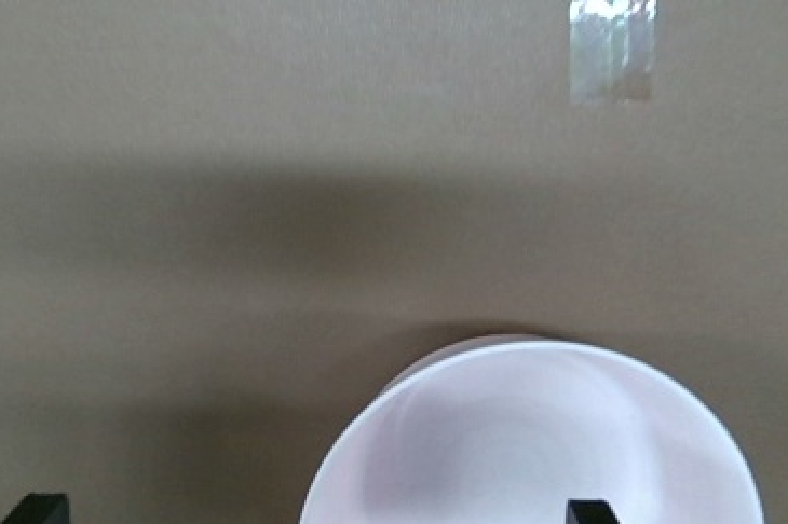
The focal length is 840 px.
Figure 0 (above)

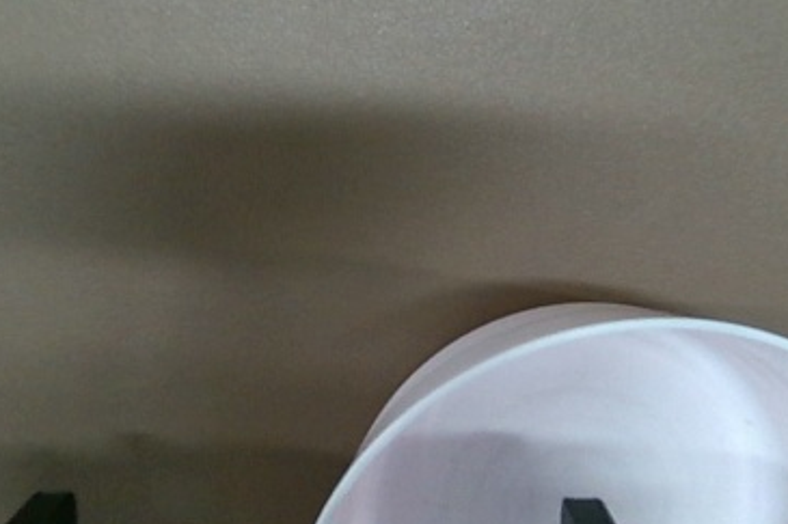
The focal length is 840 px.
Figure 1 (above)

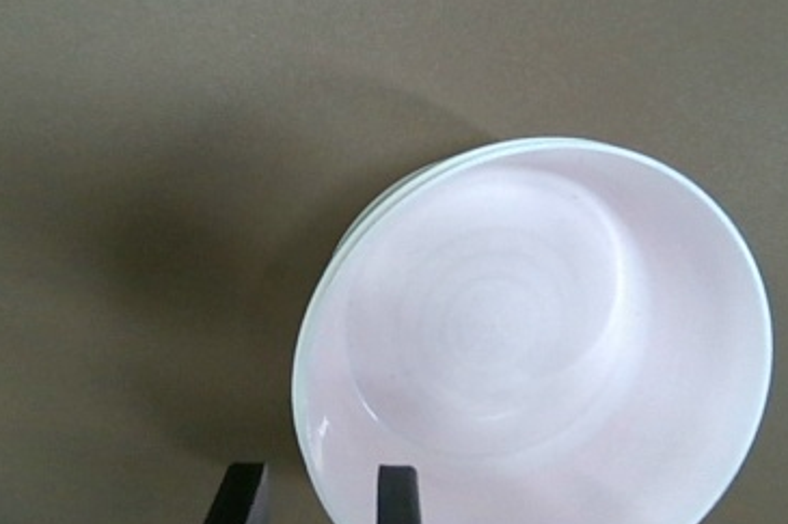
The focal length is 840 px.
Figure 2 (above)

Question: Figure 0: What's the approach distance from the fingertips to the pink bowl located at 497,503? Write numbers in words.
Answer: eighty-six millimetres

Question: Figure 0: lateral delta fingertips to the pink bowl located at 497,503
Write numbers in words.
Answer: right forty-eight millimetres

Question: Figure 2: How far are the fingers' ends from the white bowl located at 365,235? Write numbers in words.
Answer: seventy-one millimetres

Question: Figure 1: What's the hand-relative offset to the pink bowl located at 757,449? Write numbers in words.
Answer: right ninety-four millimetres, up six millimetres, forward nineteen millimetres

